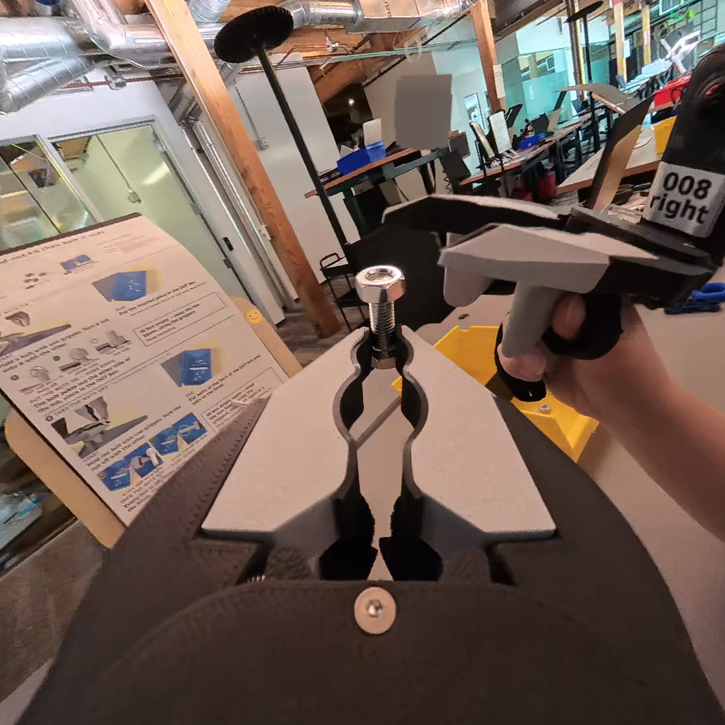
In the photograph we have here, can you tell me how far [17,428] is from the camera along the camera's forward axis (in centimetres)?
44.0

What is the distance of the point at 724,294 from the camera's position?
645 millimetres

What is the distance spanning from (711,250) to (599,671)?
0.741 ft

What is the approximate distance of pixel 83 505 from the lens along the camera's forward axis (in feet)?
1.474

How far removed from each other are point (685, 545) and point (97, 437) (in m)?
0.667

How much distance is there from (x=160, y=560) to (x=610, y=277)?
0.160 meters

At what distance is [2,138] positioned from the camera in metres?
2.924

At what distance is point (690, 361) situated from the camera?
52.9 centimetres

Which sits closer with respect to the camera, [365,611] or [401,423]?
[365,611]

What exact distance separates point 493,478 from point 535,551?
1.5 cm

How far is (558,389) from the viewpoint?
22.2 cm

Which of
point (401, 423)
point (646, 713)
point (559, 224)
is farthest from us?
point (401, 423)

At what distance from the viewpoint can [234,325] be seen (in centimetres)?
58.3

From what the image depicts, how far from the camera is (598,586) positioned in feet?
0.175

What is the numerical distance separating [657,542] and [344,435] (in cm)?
43.4

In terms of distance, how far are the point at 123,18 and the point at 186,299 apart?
3435mm

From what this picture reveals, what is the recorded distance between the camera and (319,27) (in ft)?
16.362

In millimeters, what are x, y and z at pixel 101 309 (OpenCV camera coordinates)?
(-350, -71, 511)

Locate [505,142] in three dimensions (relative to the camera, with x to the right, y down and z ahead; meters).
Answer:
(1.358, -2.050, 3.239)

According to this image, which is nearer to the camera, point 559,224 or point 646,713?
point 646,713

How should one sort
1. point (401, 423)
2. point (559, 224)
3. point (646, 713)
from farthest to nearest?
point (401, 423) → point (559, 224) → point (646, 713)

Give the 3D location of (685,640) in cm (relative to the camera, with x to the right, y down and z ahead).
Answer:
(4.6, 3.9, 4.7)

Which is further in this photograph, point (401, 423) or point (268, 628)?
point (401, 423)
